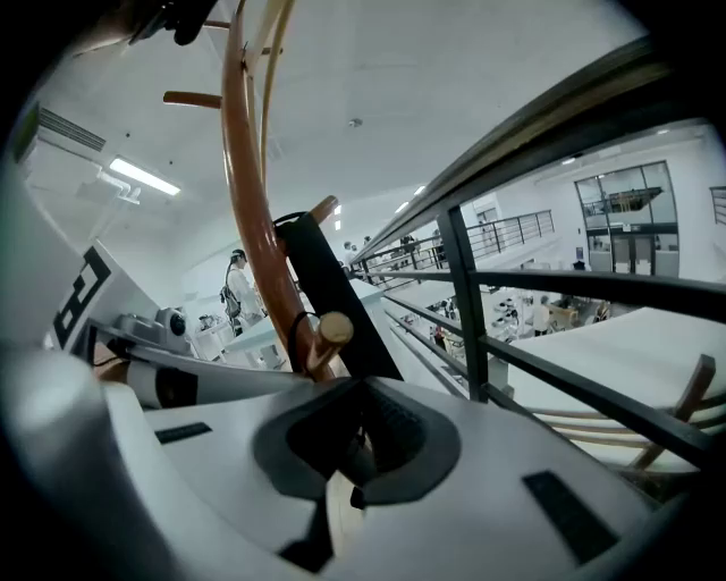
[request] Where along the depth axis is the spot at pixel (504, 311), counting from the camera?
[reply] 3.95m
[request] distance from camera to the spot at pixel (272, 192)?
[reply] 2.65m
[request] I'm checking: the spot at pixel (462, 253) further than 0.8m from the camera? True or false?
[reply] false
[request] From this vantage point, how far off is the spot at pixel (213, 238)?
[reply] 2.73m
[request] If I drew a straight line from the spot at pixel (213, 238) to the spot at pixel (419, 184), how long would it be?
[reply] 4.24m
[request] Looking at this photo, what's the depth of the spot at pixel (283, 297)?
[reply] 0.13m
